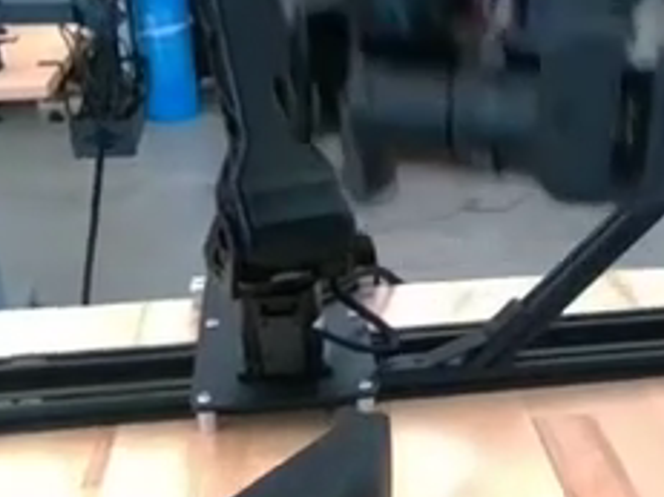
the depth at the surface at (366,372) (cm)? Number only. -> 65
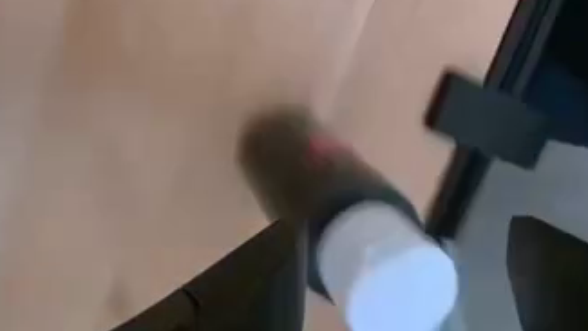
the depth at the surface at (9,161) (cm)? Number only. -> 20
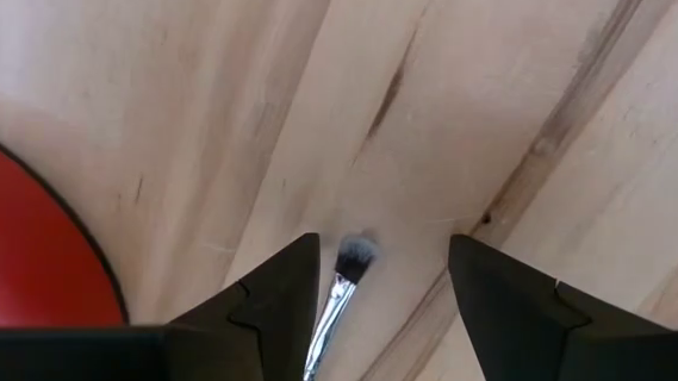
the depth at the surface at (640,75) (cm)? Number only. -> 8
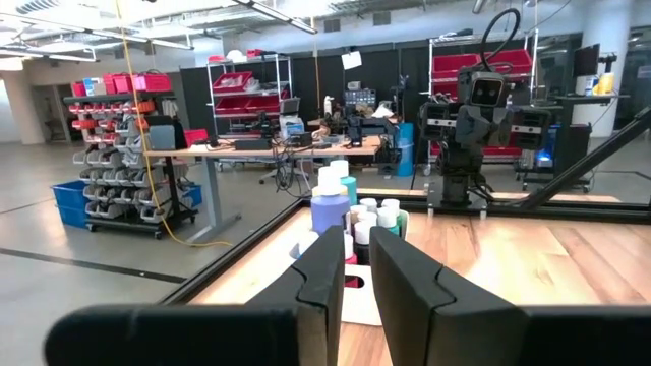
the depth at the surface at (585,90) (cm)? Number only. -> 339
